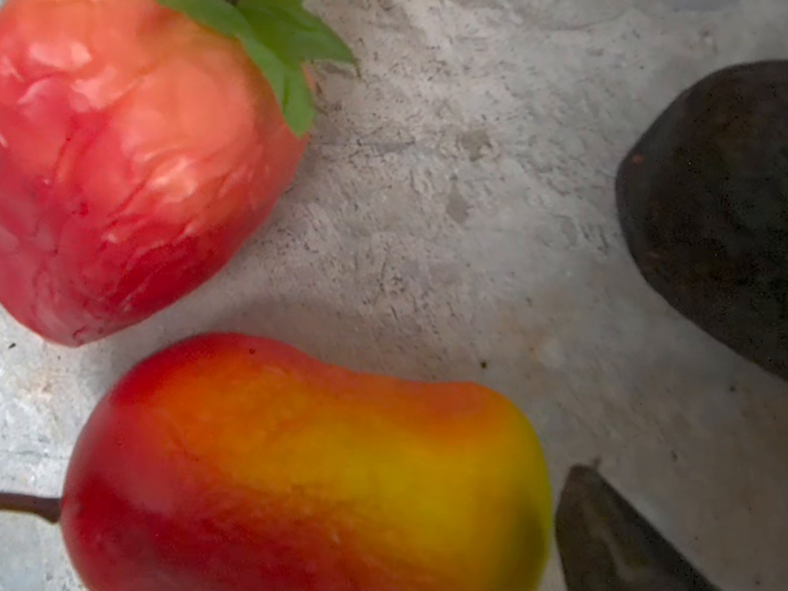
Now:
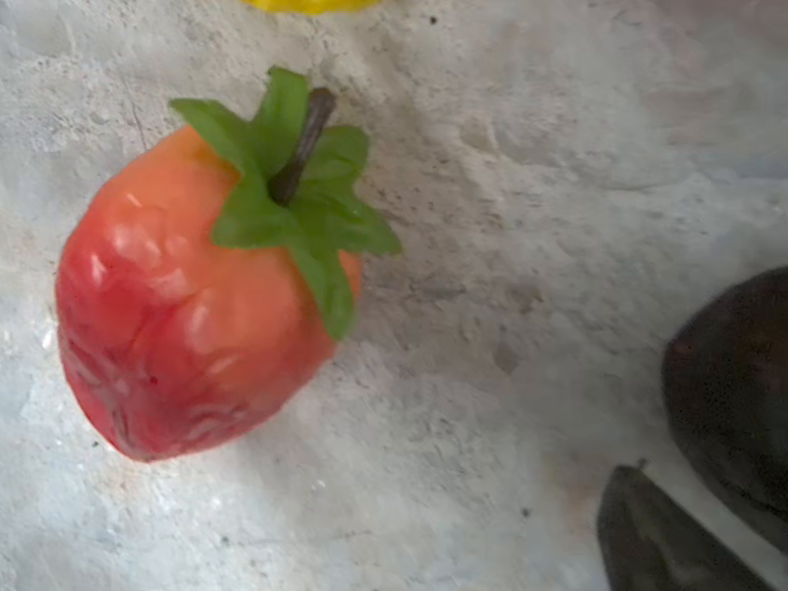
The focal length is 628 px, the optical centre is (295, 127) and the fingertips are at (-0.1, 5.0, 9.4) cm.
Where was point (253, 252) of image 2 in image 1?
[199, 42]
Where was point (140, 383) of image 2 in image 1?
[68, 219]
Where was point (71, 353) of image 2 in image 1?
out of view
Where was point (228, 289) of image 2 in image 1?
[171, 83]
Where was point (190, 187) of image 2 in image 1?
out of view
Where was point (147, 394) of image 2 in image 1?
[76, 229]
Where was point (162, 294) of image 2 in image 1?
[91, 98]
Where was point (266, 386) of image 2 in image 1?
[220, 207]
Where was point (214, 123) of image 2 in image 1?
out of view
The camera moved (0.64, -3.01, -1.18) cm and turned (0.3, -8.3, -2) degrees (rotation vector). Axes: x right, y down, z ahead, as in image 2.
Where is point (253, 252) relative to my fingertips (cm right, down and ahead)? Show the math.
Same point in image 1: (199, 42)
Lens distortion: small
Without the rotation = (199, 42) rotated by (-0.3, 8.3, 2) degrees = (294, 45)
Parallax in y = 45 − 252 = -207 px
Pixels from centre = 45 − 127 = -82 px
Depth = (focal length × move down − pixels from centre × move ahead) ÷ parallax = (628 × (-3.01) − (-82) × (-1.18)) ÷ (-207) = (-1890.28 − 96.76) ÷ (-207) = -1987.04 ÷ (-207) = 9.6 cm
Right of the camera = (x − centre x) × depth ÷ focal length = (253 − 295) × 9.6 ÷ 628 = -0.6 cm
Down from the camera = (y − centre y) × depth ÷ focal length = (252 − 127) × 9.6 ÷ 628 = 1.9 cm
From the fingertips = (right, down, depth) − fingertips = (-0.6, 1.9, 9.6) − (-0.1, 5.0, 9.4) = (-0.5, -3.1, 0.2) cm
If I closed now, would that point be between the fingertips? no
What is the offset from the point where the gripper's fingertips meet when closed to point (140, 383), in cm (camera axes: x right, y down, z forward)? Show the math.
Same point in image 1: (68, 219)
Lens distortion: small
Without the rotation = (68, 219) rotated by (-0.3, 8.3, 2) degrees = (163, 212)
Parallax in y = 212 − 383 = -171 px
Pixels from centre = 212 − 127 = 85 px
Depth = (focal length × move down − pixels from centre × move ahead) ÷ parallax = (628 × (-3.01) − 85 × (-1.18)) ÷ (-171) = (-1890.28 − (-100.3)) ÷ (-171) = -1789.98 ÷ (-171) = 10.5 cm
Right of the camera ≈ -2.6 cm
Down from the camera ≈ 4.0 cm
From the fingertips = (right, down, depth) − fingertips = (-2.6, 4.0, 10.5) − (-0.1, 5.0, 9.4) = (-2.5, -1.0, 1.1) cm
If I closed now, would that point be between the fingertips? maybe
